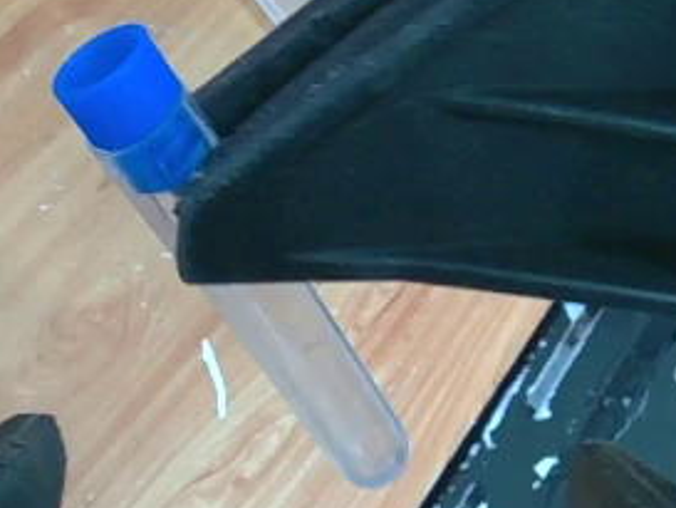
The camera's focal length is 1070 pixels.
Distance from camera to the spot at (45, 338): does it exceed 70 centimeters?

no

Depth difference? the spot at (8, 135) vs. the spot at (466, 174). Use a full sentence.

The spot at (8, 135) is farther from the camera than the spot at (466, 174) by 30.8 centimeters.

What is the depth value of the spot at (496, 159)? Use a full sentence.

The photo places the spot at (496, 159) at a depth of 13.0 centimeters.

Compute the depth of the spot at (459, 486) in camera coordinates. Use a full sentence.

The spot at (459, 486) lies at roughly 49.5 centimeters from the camera.

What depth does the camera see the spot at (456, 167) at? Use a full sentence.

Measured from the camera, the spot at (456, 167) is 12.9 centimeters away.

